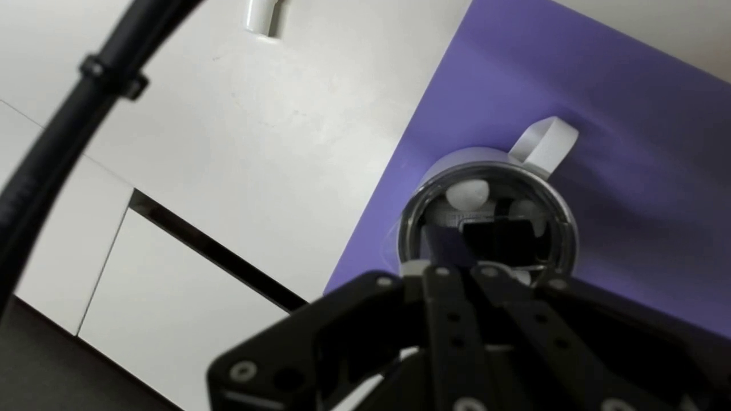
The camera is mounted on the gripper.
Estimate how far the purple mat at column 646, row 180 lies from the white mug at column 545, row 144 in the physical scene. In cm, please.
About 11.4 cm

